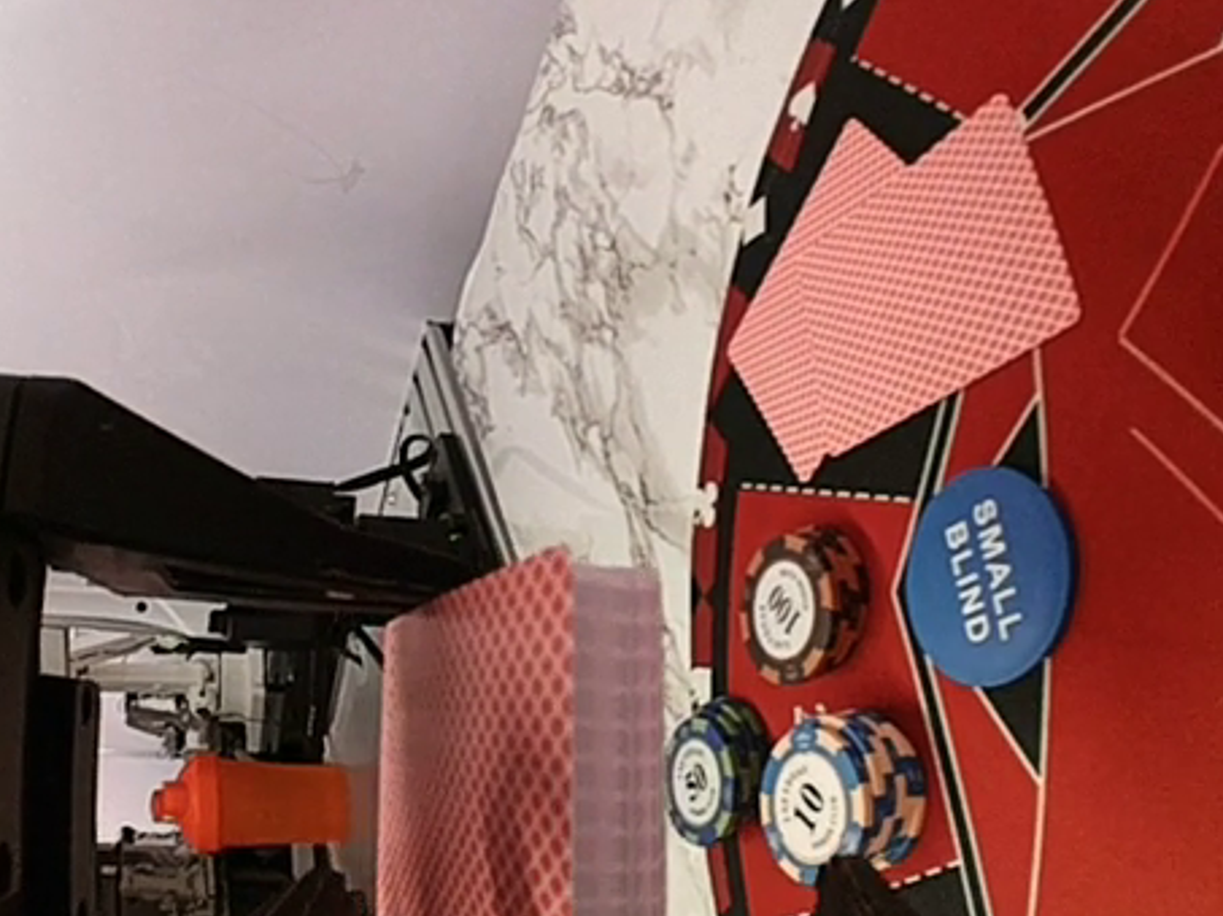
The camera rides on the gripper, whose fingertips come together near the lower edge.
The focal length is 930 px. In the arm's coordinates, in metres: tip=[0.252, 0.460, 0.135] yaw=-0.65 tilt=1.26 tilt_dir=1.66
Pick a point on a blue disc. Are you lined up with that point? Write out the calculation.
Blue disc: pixel (992, 544)
Spot straight below the gripper: (586, 914)
Gap right in the picture ≈ -0.035 m (as if seen from straight overhead; perspective puts the point's pixel right of the landing spot)
Gap up in the picture ≈ 0.058 m
Picture right, in the arm's axes = (cos(yaw), sin(yaw)) = (cos(-0.65), sin(-0.65)) = (0.796, -0.605)
Picture up, in the arm's axes = (-sin(yaw), cos(yaw)) = (0.605, 0.796)
Move = gap right × picture right + gap up × picture up = -0.035 × (0.796, -0.605) + 0.058 × (0.605, 0.796) = (0.007, 0.067) m
New position = tip + move = (0.252, 0.460) + (0.007, 0.067) = (0.259, 0.527) m
Length of the move = √(0.007² + 0.067²) = 0.067 m
Lined up (within 0.02 m)? 0.067 ≥ 0.02, so no
